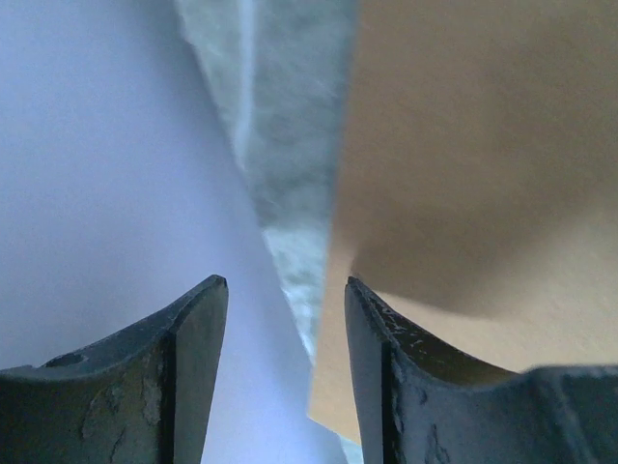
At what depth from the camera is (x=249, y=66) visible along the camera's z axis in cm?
13.5

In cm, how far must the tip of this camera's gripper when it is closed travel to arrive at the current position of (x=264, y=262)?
3.3

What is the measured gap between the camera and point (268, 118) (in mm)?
142

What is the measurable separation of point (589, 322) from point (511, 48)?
0.303 ft

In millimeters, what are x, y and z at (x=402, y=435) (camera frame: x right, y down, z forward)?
(15, 32, 66)

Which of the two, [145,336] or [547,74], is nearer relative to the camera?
[145,336]

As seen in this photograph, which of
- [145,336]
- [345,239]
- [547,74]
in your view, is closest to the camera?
[145,336]

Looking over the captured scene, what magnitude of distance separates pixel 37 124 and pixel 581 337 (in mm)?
185

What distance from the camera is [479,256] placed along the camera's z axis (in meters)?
0.14

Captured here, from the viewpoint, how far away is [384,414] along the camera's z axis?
78 millimetres

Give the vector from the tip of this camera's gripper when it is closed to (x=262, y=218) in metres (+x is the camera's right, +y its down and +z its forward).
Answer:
(-0.010, -0.024, 0.016)

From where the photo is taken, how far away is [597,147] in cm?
11.2

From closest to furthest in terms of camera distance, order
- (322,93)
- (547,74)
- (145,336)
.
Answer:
(145,336) → (547,74) → (322,93)

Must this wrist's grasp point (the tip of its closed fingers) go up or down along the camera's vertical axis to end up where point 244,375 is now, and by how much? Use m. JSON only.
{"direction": "down", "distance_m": 0.050}

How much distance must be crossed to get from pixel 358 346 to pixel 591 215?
78 mm

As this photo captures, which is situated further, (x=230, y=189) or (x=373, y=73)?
(x=230, y=189)

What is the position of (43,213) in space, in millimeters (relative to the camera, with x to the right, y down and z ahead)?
(-76, -5, 117)

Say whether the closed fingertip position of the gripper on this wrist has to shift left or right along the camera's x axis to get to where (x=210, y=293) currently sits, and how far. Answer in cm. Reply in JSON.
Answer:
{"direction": "left", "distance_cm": 2.0}

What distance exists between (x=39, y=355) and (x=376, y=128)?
0.12 m

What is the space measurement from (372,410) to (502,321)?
0.08 meters

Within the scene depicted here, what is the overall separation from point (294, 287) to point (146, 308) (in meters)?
0.06

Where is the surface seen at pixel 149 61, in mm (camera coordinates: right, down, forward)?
(-56, -59, 144)

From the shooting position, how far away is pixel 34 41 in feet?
0.38

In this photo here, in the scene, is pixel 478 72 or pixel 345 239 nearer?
pixel 478 72

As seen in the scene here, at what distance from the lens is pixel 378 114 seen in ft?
0.42

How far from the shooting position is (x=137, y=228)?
14.2cm

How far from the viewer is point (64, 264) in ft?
0.40
